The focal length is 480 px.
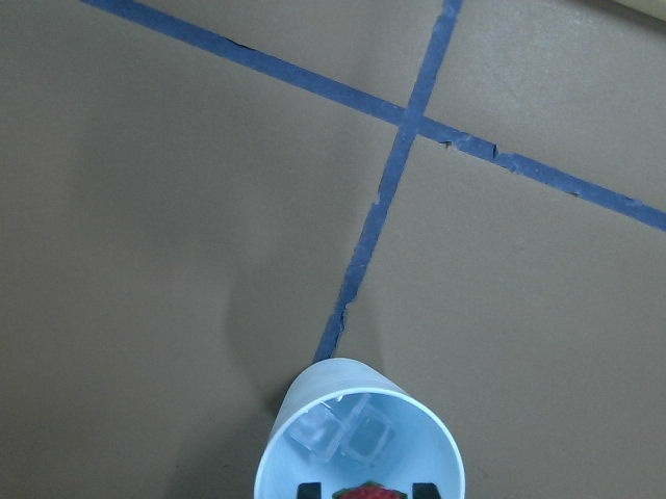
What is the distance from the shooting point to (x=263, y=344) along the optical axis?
251 millimetres

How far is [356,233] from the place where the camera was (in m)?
0.252

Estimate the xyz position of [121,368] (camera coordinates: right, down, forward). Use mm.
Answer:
(-107, 59, 245)

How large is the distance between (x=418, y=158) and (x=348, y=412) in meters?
0.137

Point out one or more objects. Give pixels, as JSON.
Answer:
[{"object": "berry", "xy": [364, 493]}]

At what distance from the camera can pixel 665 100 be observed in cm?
26.4

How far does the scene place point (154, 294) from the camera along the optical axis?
24.5cm

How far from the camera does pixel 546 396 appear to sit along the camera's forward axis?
0.872 feet

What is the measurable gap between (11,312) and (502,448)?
10.41 inches

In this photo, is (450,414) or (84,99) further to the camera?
(450,414)

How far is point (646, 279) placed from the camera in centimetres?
26.8

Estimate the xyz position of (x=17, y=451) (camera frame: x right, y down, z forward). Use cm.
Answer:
(-15.9, 10.0, 24.2)

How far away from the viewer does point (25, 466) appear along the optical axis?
0.242 meters

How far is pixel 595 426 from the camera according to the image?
269 millimetres

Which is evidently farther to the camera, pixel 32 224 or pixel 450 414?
pixel 450 414

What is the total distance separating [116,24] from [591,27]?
24.7cm

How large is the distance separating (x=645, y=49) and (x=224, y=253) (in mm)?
252
